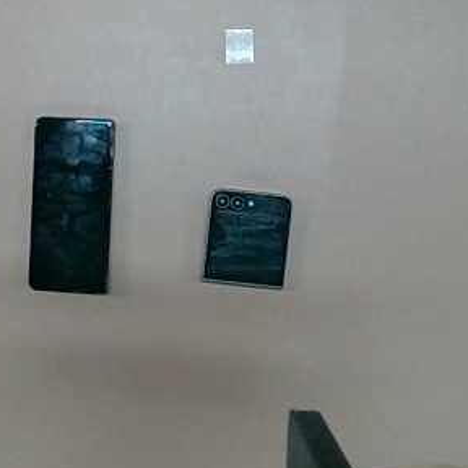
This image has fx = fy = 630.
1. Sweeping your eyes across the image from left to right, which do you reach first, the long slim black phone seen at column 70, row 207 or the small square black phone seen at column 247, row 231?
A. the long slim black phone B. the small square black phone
A
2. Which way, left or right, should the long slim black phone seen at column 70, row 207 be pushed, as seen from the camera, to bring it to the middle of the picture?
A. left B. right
B
